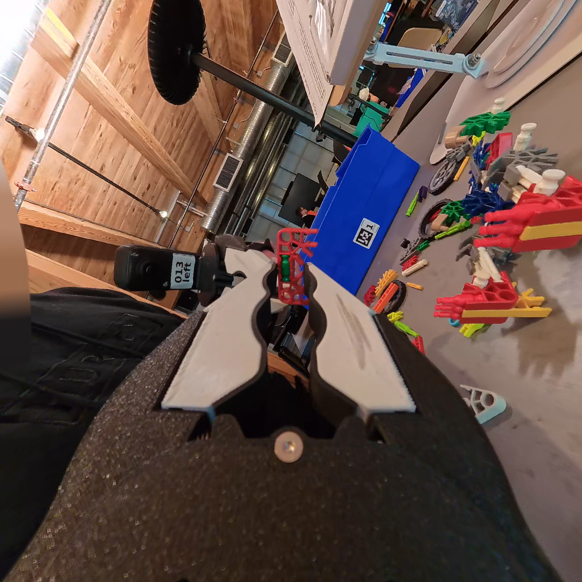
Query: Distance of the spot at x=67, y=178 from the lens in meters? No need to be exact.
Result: Roughly 2.5 m.
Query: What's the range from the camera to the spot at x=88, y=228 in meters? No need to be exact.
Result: Roughly 2.5 m.
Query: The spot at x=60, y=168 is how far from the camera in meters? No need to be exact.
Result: Roughly 2.4 m.
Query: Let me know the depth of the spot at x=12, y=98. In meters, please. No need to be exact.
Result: Roughly 1.8 m.
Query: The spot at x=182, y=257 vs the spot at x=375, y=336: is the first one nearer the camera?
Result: No.
